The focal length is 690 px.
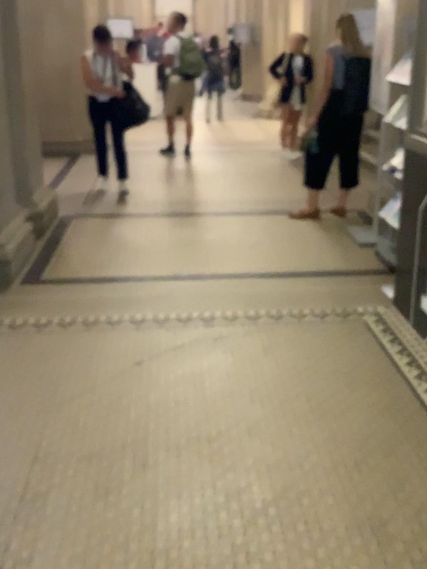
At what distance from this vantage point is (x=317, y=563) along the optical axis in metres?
2.06

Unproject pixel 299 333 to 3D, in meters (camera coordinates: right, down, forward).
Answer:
(0.45, 0.25, 3.64)

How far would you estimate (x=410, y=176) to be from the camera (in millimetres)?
3672

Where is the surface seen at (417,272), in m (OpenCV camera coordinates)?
(1.10, -0.06, 3.69)

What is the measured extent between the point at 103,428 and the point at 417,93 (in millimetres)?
2959

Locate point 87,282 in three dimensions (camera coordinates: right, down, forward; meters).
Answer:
(-0.78, -0.02, 4.37)

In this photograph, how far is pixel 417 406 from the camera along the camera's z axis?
2885 millimetres

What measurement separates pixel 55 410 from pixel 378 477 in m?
1.31

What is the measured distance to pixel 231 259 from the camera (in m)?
4.77

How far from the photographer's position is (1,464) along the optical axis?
2543 millimetres

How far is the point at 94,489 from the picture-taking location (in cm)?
239

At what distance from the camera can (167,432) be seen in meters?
2.73

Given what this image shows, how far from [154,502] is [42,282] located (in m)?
2.33

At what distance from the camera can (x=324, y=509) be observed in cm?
228

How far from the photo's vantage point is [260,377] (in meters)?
3.16
